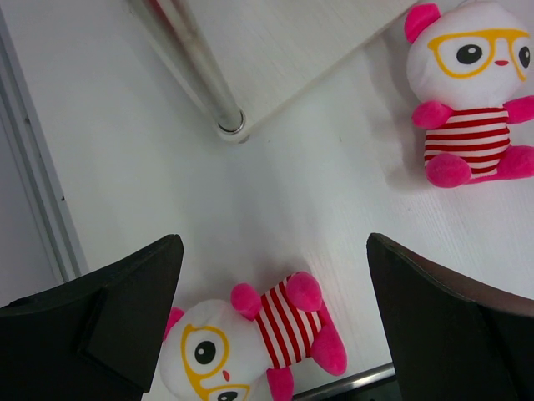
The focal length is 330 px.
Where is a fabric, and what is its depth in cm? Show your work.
Location: (289, 330)
Edges: (263, 295), (307, 357)
Apparent size = √((307 - 263)² + (357 - 295)²) = 76 px
Actual size ≈ 8.0 cm
Distance = focal length · actual size / apparent size = 330 · 8.0 / 76 = 34.7 cm
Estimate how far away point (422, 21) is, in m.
0.332
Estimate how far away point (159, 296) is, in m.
0.123
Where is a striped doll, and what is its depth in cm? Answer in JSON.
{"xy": [221, 344], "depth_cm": 31.3}
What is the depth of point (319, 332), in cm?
34.1
